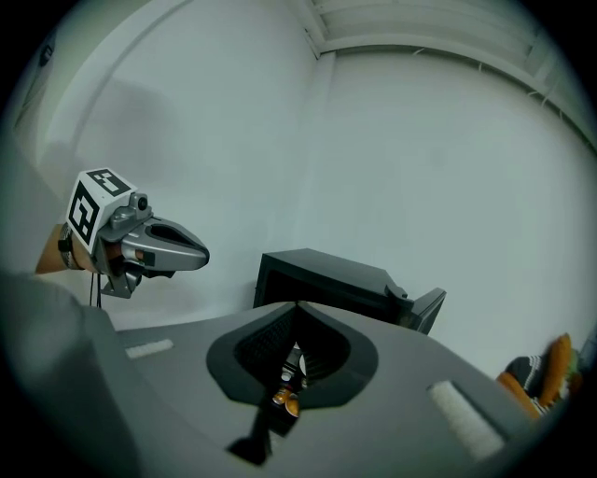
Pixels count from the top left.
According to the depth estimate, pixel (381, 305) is 28.2 cm from the camera.
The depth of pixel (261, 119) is 58.9 cm.
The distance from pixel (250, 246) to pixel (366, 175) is 76.3 cm.
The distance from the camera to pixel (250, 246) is 73.5 cm.
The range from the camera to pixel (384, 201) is 68.2 cm.
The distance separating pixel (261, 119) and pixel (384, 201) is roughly 77.5 cm.
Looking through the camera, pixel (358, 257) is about 72.6 cm away.
